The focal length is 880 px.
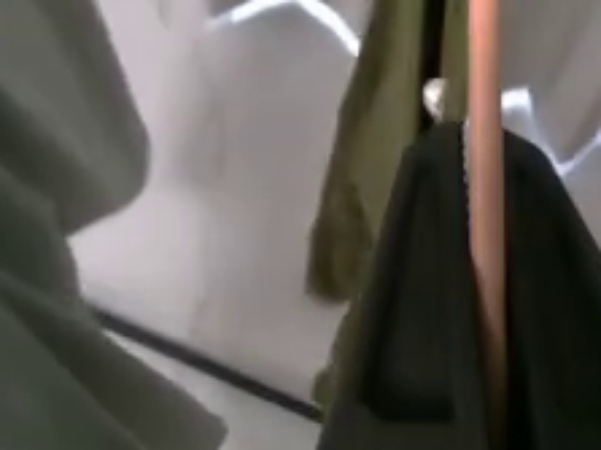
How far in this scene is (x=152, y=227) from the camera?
125.2 centimetres

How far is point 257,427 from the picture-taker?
113.8 centimetres

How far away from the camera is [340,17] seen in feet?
4.458

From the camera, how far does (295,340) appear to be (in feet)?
3.892

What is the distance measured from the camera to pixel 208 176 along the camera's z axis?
128.5cm
